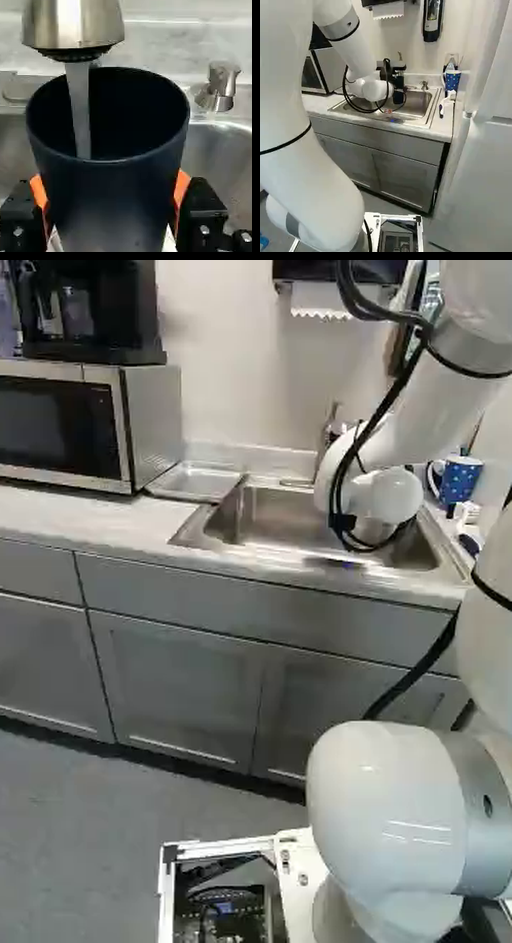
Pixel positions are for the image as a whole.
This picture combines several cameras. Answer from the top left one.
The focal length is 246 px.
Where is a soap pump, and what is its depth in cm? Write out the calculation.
Location: (220, 84)
Edges: (211, 111), (222, 61)
Apparent span = √((222 - 211)² + (111 - 61)²) = 51 px
True span ≈ 6.9 cm
Distance from the camera = focal length × true span / apparent span = 246 × 6.9 / 51 = 33.3 cm
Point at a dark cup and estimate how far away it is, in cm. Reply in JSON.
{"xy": [109, 217], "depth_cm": 11.0}
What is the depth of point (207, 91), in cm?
35.3
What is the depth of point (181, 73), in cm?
42.1
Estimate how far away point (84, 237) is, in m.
0.124
